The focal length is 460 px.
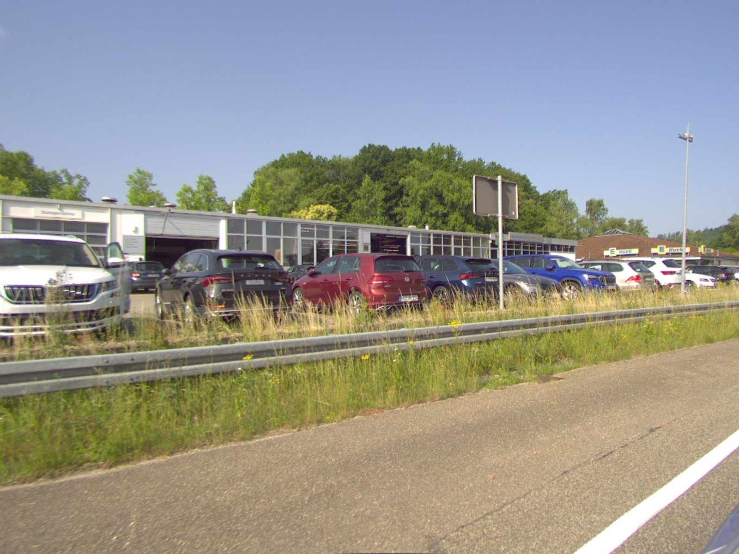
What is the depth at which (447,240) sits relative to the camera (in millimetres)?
47872

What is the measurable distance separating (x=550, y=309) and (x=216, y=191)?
7520 centimetres

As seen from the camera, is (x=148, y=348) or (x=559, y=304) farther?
(x=559, y=304)

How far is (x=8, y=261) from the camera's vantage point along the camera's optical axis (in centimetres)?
665

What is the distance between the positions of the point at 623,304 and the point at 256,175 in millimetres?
76326

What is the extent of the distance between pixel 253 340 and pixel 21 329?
228cm

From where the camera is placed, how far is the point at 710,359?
8173 millimetres

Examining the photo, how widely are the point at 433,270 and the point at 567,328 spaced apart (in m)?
4.31

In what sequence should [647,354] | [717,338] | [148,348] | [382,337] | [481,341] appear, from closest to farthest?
[148,348], [382,337], [481,341], [647,354], [717,338]

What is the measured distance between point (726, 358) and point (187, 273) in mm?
10126

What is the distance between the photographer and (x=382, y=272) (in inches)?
374

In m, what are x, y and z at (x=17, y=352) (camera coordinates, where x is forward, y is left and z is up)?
(4.81, 3.55, -0.73)

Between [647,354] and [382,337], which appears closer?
[382,337]

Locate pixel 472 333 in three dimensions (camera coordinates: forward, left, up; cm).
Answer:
(760, -173, -90)

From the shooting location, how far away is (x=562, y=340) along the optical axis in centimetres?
852

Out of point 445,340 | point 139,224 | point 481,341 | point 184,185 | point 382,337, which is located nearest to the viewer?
point 382,337

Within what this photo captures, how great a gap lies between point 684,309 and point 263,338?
10685 mm

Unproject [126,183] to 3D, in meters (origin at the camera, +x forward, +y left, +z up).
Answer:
(73.29, 37.80, 14.04)

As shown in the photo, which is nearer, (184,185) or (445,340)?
(445,340)

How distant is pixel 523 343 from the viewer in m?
7.99

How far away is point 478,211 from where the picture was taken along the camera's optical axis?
10.1 m

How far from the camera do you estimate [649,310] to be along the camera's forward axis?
1079cm

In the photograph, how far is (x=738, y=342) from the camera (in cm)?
1041
